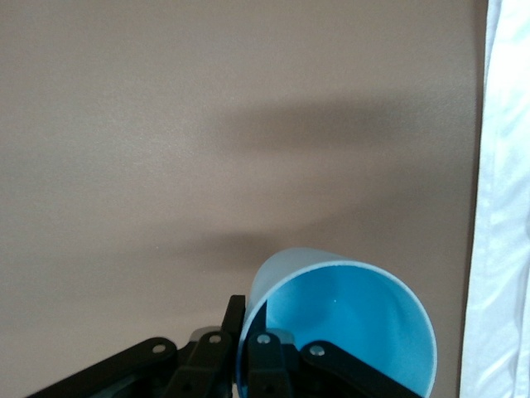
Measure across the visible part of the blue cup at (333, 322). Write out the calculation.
Physical size ≈ 7.9 cm
Edges: (243, 323), (429, 322)
Size in the image = √((429 − 243)² + (323 − 322)²) = 186 px
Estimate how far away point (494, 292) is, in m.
0.25
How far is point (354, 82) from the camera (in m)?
0.22
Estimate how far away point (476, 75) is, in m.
0.22
